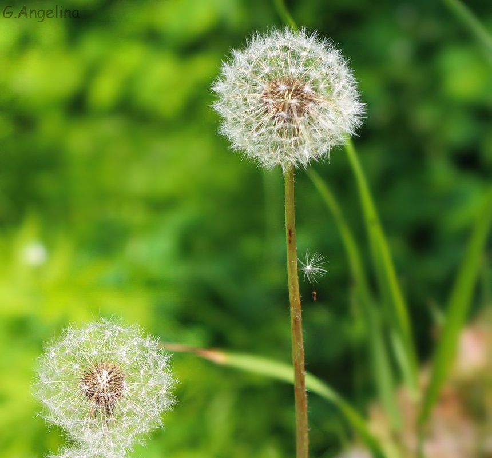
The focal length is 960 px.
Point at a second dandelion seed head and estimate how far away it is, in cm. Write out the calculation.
Location: (104, 385)
Endpoints: (38, 371), (172, 397)
Span in the image = sqrt((172 - 38)^2 + (397 - 371)^2) = 136 px
Real span ≈ 3.9 cm
Depth = focal length * real span / span in the image = 960 * 3.9 / 136 = 27.5 cm
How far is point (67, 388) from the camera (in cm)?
27.5
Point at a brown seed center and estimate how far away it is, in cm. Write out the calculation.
Location: (288, 99)
Endpoints: (261, 98), (314, 100)
Span in the image = sqrt((314 - 261)^2 + (100 - 98)^2) = 53 px
Real span ≈ 1.5 cm
Depth = focal length * real span / span in the image = 960 * 1.5 / 53 = 27.2 cm
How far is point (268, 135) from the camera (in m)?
0.270
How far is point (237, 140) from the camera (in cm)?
27.5
